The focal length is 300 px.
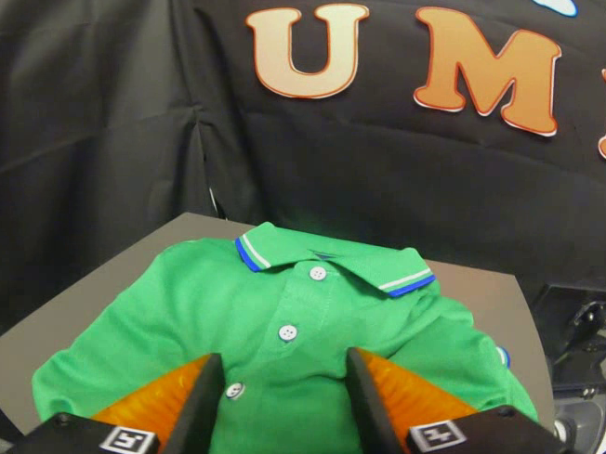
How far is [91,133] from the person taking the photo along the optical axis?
513 millimetres

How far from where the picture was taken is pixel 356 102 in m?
0.680

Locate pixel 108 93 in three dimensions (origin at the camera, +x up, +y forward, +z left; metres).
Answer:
(0.361, 0.511, 0.441)

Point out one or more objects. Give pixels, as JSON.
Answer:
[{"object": "green polo shirt", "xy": [286, 349]}]

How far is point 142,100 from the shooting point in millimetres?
605

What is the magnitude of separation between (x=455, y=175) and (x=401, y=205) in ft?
0.582

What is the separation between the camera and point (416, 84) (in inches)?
23.64

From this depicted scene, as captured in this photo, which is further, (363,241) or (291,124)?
(363,241)

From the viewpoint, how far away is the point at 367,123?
2.297 ft

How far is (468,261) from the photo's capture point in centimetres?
77.7

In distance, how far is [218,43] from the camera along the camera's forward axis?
0.677 m

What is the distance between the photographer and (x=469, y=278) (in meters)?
0.265

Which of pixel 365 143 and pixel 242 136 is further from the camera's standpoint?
pixel 242 136

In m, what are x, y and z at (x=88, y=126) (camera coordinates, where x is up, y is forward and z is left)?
(0.262, 0.500, 0.470)

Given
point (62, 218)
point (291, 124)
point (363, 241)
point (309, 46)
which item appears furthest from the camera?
point (363, 241)

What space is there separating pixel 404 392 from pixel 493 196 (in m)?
0.756

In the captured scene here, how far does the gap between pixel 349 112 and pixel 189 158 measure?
474 mm

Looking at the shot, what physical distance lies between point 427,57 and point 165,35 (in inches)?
26.40
